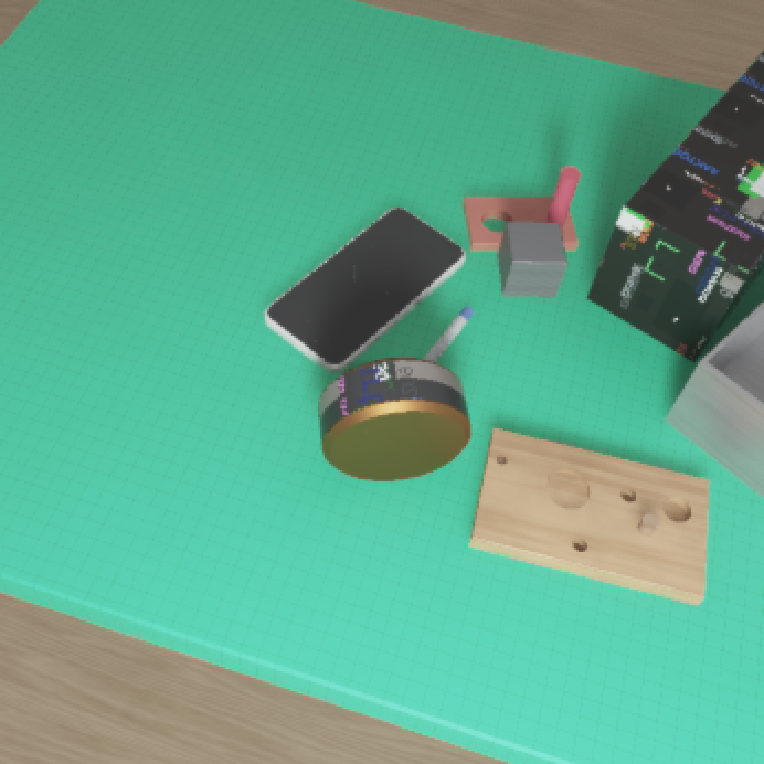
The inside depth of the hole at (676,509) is 0.3 inches.
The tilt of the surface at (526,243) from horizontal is 0°.
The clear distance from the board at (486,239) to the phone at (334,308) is 0.3 inches.
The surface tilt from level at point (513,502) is 0°.
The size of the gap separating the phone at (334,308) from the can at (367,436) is 1.8 inches.
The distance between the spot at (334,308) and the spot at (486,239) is 5.0 inches.
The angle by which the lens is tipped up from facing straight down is 35°.
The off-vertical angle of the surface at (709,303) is 0°.
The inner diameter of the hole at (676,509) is 0.7 inches.
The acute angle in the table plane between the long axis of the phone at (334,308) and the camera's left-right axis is 49°.
